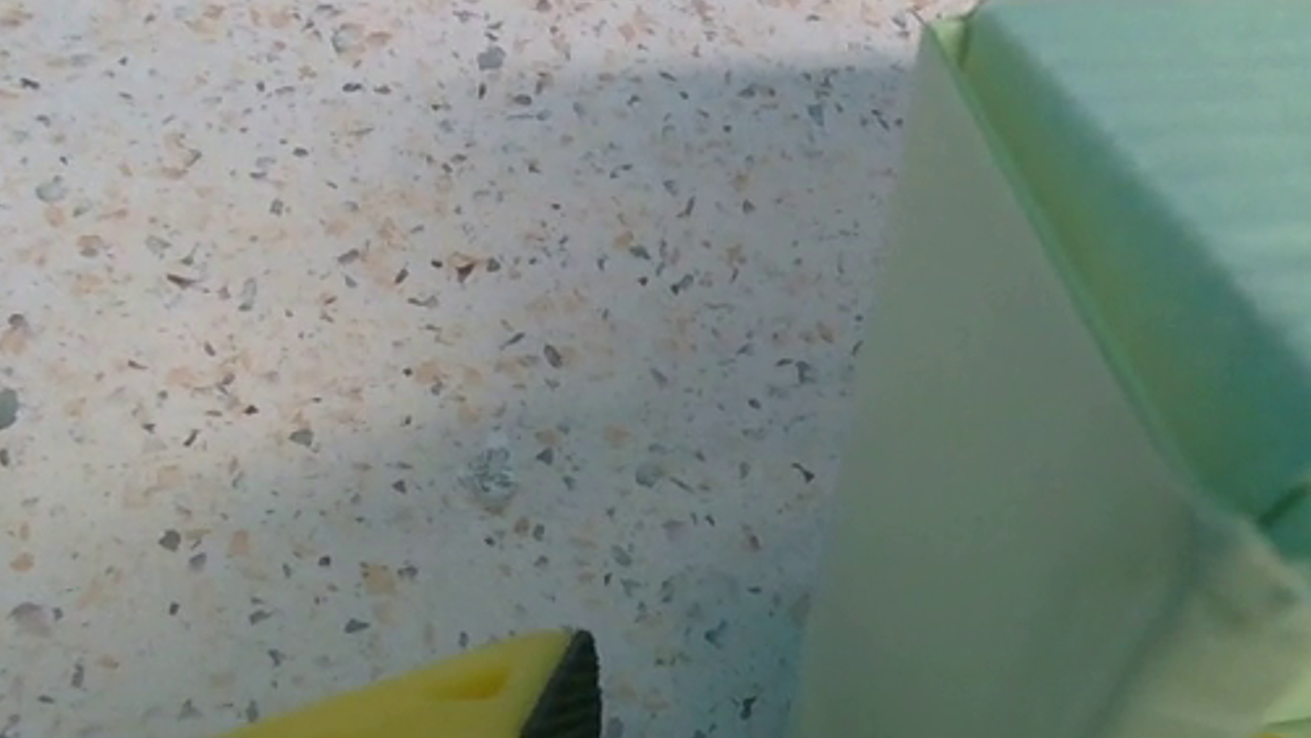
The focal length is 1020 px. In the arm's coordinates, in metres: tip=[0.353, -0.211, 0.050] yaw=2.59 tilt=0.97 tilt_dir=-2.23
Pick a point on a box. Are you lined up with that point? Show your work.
Box: at (1024, 550)
Where the gripper would land, going straight down: (700, 729)
Error right in the picture: about 0.008 m
Error up in the picture: about 0.001 m
Picture right, in the arm's axes = (cos(yaw), sin(yaw)) = (cos(2.59), sin(2.59)) = (-0.852, 0.524)
Picture up, in the arm's axes = (-sin(yaw), cos(yaw)) = (-0.524, -0.852)
Move = error right * picture right + error up * picture up = 0.008 * (-0.852, 0.524) + 0.001 * (-0.524, -0.852) = (-0.007, 0.003) m
New position = tip + move = (0.353, -0.211) + (-0.007, 0.003) = (0.346, -0.208) m
Length of the move = sqrt((-0.007)^2 + 0.003^2) = 0.008 m
Lined up (within 0.02 m)? 0.008 < 0.02, so yes
